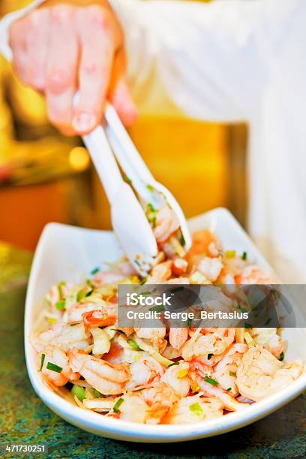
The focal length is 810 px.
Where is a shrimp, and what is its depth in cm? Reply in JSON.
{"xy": [264, 374], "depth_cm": 61.3}
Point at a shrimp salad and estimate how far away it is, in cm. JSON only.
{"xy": [160, 352], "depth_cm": 64.8}
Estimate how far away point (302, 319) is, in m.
0.67
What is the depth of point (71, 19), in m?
0.84
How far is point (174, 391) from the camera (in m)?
0.60
